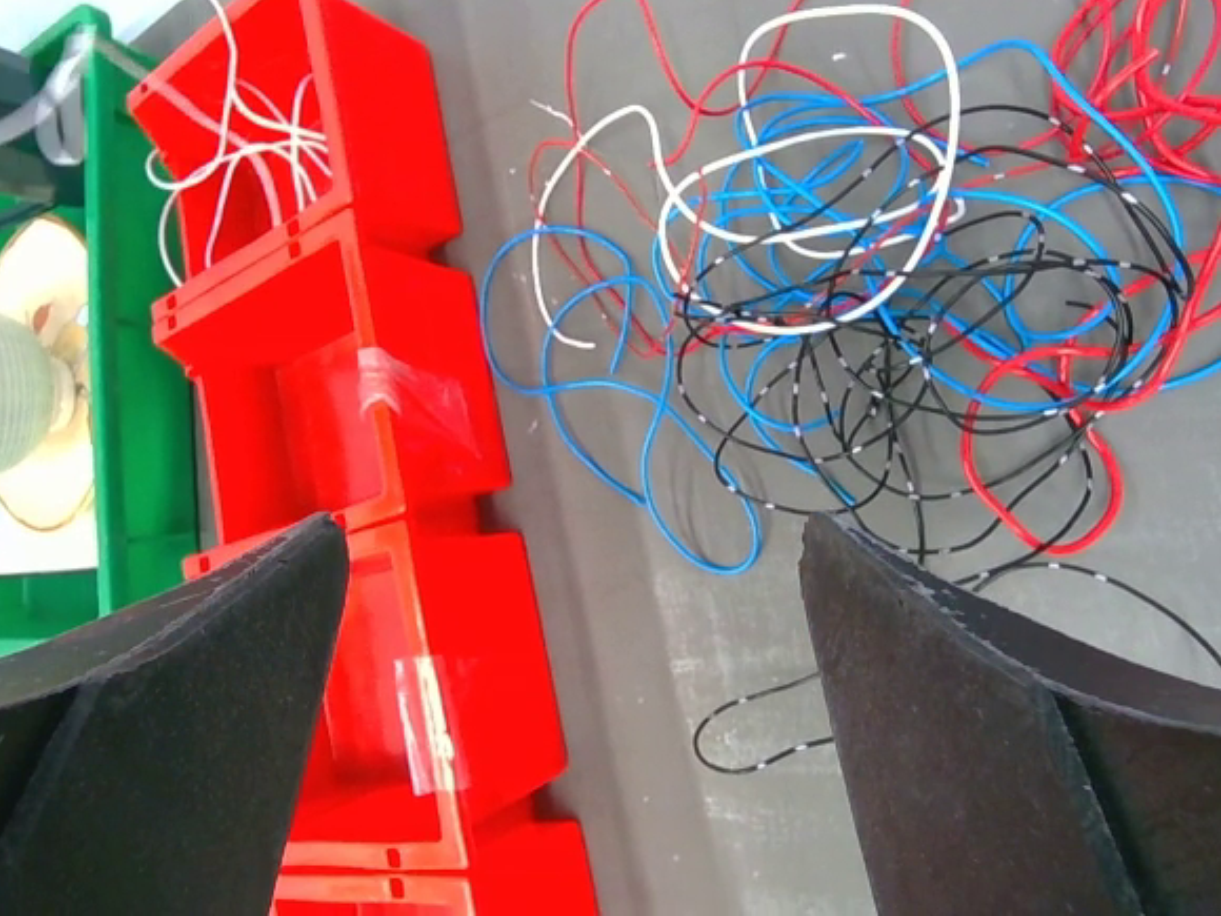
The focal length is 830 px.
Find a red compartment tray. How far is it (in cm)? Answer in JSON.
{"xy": [436, 742], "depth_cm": 28.0}
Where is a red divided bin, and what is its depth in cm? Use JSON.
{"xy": [333, 356], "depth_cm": 42.8}
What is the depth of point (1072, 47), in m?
0.255
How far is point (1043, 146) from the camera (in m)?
0.258
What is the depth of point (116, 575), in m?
0.433
